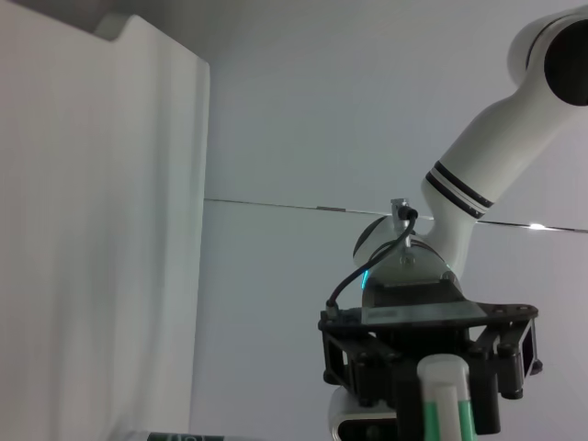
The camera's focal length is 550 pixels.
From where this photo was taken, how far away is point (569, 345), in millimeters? In camera coordinates, point (569, 345) has a depth of 868 millimeters.
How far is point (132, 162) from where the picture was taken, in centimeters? Along the camera's viewing axis, point (132, 162) is 40.4 centimeters out.
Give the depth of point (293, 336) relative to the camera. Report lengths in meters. Seen from the camera, point (293, 336) lies at a depth of 0.865 meters.
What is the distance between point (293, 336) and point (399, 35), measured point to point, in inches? Point (293, 336) and point (399, 35) are 18.7 inches apart.
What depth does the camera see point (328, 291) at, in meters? Point (328, 291) has a depth from the camera of 0.855 meters.
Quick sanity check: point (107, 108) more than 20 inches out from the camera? No
